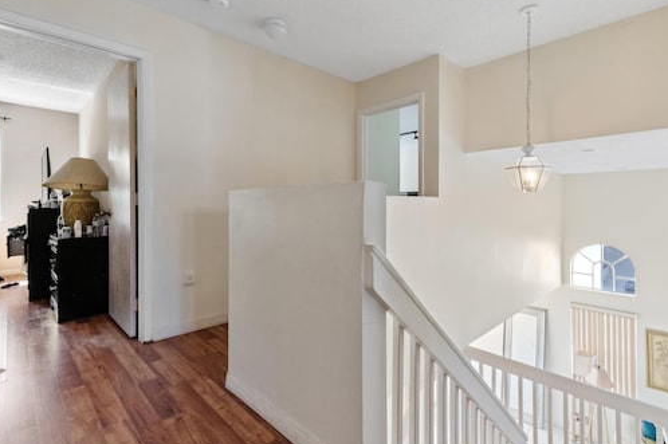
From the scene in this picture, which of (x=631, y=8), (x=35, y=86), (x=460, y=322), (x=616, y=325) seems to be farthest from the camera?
(x=616, y=325)

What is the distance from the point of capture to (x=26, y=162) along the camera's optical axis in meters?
5.46

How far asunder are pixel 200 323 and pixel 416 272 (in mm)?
1890

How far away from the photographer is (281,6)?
2.53 meters

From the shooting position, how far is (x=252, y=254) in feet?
6.18

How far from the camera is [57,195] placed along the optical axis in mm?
4444

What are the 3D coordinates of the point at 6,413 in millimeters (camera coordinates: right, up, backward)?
(-1647, -964, -1804)

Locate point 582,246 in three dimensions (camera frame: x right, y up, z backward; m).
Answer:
(4.44, -0.42, -5.68)

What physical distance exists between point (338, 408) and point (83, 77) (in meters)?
4.60

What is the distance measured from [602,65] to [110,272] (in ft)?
15.5

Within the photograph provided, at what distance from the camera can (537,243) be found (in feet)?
16.4

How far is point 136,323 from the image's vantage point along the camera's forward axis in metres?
2.70

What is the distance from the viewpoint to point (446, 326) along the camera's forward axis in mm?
3195

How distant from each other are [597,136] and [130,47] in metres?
3.77

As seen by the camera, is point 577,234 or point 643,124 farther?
point 577,234

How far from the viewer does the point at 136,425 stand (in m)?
1.71

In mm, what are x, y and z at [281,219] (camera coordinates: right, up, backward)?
(-260, 17, -1684)

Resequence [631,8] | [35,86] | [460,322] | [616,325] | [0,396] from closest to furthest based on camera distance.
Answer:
[0,396]
[631,8]
[460,322]
[35,86]
[616,325]

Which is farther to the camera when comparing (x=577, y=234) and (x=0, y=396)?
(x=577, y=234)

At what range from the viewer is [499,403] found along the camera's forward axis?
183 centimetres

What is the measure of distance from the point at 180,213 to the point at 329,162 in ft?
5.64

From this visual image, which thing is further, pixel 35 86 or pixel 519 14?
pixel 35 86

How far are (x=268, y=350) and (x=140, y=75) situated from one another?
2.25 metres
